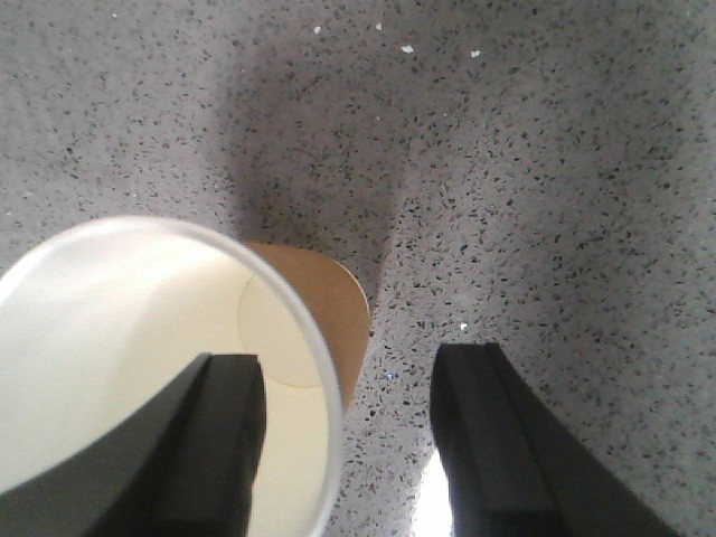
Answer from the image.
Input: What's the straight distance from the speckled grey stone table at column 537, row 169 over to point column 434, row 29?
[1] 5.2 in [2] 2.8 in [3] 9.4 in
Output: 2
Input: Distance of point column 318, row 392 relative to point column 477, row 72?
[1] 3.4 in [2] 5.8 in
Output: 2
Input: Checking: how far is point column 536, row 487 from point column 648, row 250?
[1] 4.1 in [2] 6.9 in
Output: 2
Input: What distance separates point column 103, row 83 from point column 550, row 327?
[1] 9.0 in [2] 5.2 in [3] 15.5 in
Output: 1
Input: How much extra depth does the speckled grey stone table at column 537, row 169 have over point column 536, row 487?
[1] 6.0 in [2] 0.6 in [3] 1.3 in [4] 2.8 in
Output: 1
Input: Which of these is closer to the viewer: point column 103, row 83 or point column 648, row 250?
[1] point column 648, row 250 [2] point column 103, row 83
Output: 1
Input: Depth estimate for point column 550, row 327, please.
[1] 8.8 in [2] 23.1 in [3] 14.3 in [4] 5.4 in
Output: 1
